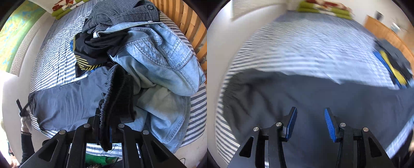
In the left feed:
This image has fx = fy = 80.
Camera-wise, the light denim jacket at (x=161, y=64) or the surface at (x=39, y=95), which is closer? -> the light denim jacket at (x=161, y=64)
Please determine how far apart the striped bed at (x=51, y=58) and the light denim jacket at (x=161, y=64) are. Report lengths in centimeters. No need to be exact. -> 63 centimetres
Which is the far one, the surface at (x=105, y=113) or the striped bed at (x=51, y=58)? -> the striped bed at (x=51, y=58)
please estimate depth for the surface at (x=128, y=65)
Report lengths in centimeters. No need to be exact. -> 17 centimetres
